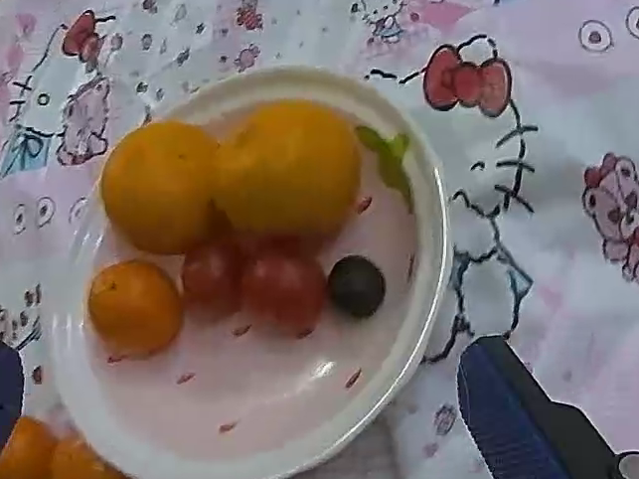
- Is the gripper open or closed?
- Open
- How wide should I open the fingers to get around the dark grape located at <356, 287>? Use centimetres. Format: JSON
- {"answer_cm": 2.4}
- The dark grape located at <356, 287> is how far from the camera? Use centimetres. Format: JSON
- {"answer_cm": 23.0}
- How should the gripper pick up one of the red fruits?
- Grip it gently around its sides so that the soft fruit isn't squashed.
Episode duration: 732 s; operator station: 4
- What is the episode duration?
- The episode duration is 732 s.
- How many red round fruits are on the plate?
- There are two red round fruits on the plate.
